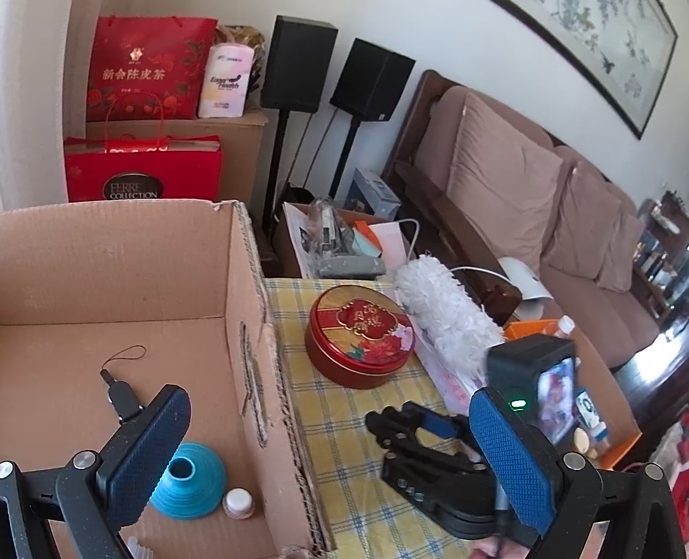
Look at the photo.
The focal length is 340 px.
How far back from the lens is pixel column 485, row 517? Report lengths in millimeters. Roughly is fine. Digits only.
127
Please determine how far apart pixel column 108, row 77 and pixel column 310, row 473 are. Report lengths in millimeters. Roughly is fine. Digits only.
656
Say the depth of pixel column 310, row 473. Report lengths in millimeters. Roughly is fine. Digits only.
121
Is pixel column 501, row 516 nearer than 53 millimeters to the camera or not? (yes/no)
No
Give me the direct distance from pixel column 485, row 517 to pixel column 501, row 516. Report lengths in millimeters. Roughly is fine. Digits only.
9
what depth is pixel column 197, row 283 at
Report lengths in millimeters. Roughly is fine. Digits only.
292
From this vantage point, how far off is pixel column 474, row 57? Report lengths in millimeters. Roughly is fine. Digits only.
958
